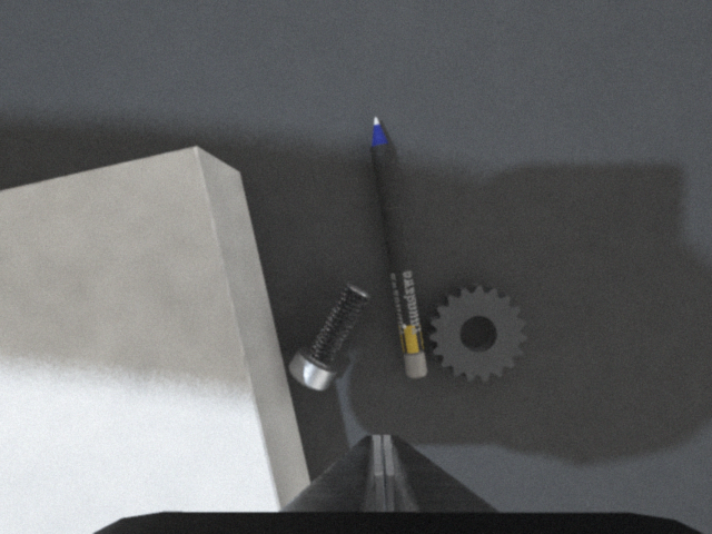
- How much distance separates the camera from the pen near (397, 254) in centimetres? Leave out the unit.
= 16.1
- Compared with the box near (138, 350), is the gear near (497, 342) closer to the camera?
= no
- Checking: how far is the bolt near (328, 340) from my camera right now in centimetres? Leave out the unit.
= 15.7
- Give an estimate of the distance between the bolt near (328, 340) and the surface at (249, 82). (Unit: centimetres) Leave out the unit.
= 11.4
- So how far away from us is the surface at (534, 80) in this picture in centimetres? Leave out the unit.
= 16.5
